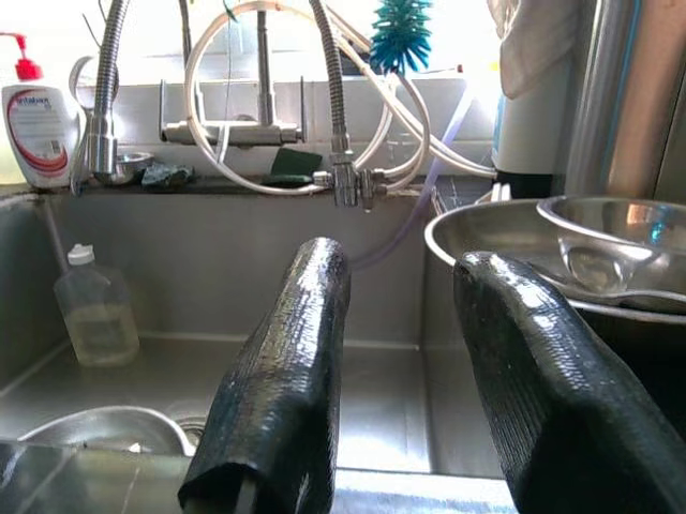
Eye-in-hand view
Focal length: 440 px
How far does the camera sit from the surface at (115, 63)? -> 15 inches
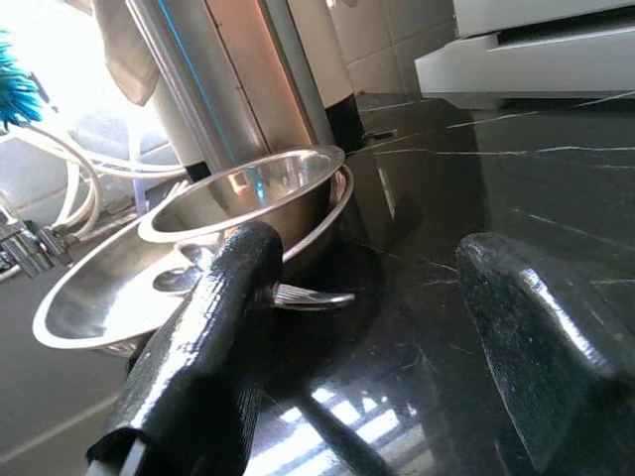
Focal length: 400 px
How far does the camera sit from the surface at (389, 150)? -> 13 inches
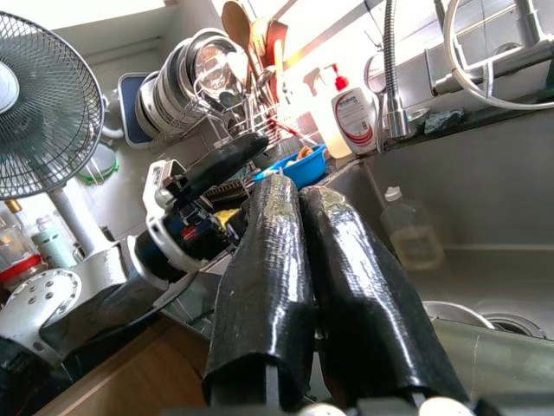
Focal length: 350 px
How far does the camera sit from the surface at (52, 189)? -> 25 inches
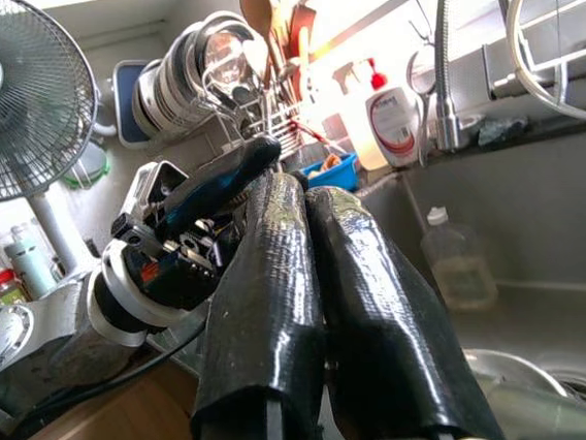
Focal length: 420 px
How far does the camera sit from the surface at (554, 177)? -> 21 inches
